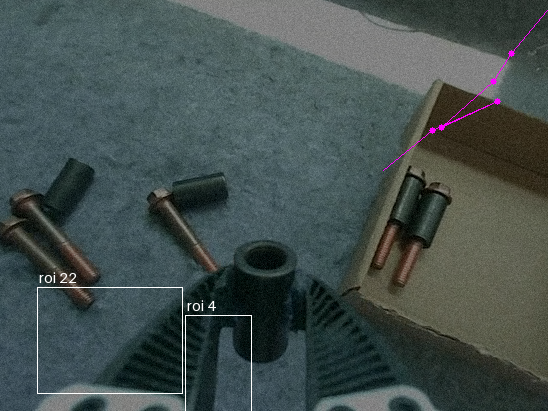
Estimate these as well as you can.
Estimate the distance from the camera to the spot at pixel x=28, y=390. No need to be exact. Roughly 21 centimeters from the viewpoint.
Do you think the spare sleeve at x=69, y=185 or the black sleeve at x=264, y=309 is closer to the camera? The black sleeve is in front.
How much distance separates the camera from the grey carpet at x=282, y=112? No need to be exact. Maybe 29 centimeters.
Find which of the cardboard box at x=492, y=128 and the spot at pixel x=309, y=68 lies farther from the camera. The spot at pixel x=309, y=68 lies farther out.
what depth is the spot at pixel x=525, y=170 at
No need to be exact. The depth is 29 centimeters.
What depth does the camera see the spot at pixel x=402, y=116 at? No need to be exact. About 30 centimeters.
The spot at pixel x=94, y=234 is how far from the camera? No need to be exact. Roughly 25 centimeters from the viewpoint.
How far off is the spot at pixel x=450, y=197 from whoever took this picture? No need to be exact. The camera is 26 centimeters from the spot at pixel x=450, y=197.
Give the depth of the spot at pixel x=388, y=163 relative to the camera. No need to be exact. Roughly 28 centimeters.
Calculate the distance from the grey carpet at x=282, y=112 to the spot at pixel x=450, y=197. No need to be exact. Around 13 centimeters.
